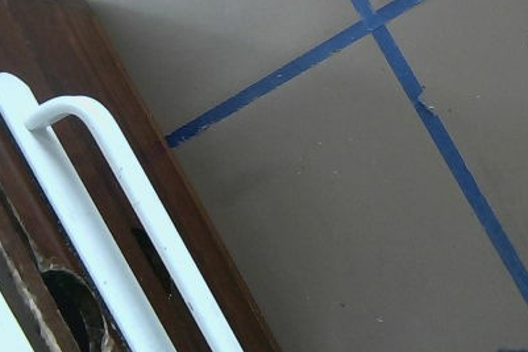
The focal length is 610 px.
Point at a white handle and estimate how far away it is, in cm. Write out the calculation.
Pixel: (28, 119)
Edge pixels: (92, 277), (176, 230)
Apparent span = √((176 - 92)² + (277 - 230)²) = 96 px
Physical span ≈ 3.8 cm
Depth = focal length · physical span / apparent span = 610 · 3.8 / 96 = 24.1 cm
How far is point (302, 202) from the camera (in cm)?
40.4
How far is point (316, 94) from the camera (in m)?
0.396
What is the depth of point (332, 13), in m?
0.390
